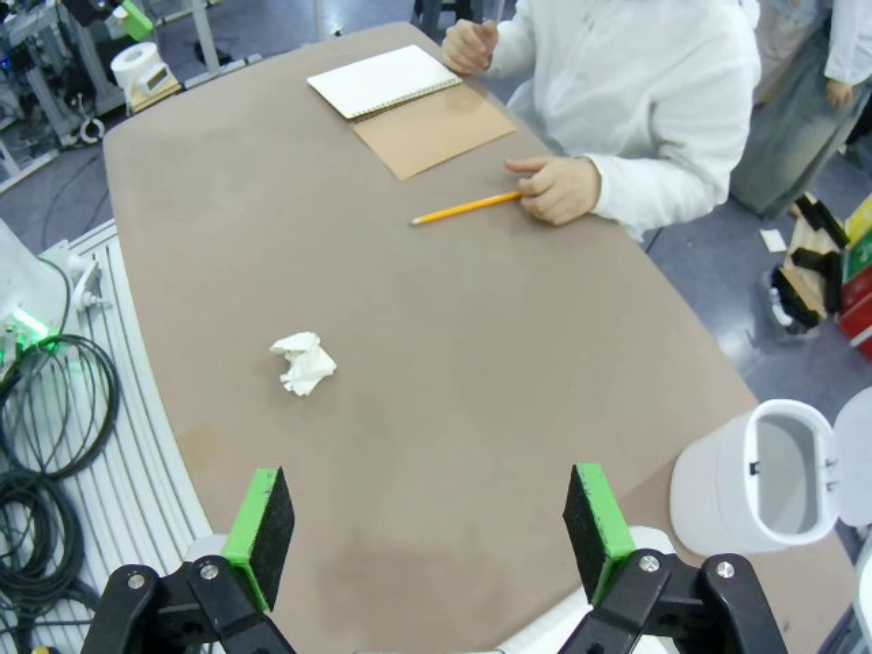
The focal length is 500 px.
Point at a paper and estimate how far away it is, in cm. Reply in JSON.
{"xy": [301, 348], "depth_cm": 47.2}
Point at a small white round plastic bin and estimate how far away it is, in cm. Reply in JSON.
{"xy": [767, 483], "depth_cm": 43.0}
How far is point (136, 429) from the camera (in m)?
0.592
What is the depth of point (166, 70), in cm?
152.0
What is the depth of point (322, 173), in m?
0.622
